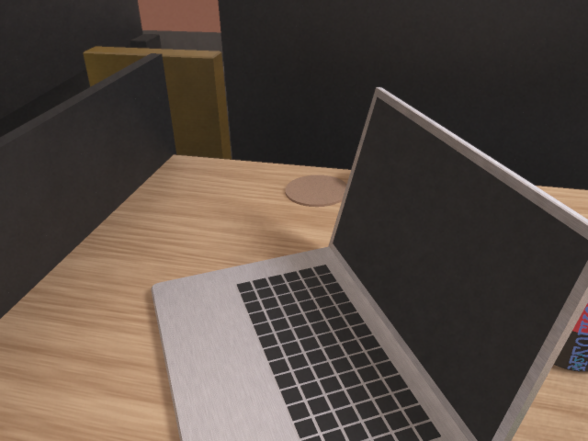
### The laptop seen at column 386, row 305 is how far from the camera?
It's 59.0 cm away.

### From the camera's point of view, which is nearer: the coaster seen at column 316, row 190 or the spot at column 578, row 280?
Pretty sure it's the spot at column 578, row 280.

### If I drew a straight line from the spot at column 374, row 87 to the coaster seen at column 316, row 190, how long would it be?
41.9 cm

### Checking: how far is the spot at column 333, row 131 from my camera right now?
Approximately 126.4 cm.

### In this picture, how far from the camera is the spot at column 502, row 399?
Its depth is about 43.4 cm.

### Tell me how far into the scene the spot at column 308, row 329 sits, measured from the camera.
Looks like 58.6 cm.

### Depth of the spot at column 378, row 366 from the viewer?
That's 53.9 cm.

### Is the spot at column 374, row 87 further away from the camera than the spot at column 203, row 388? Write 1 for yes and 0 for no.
1

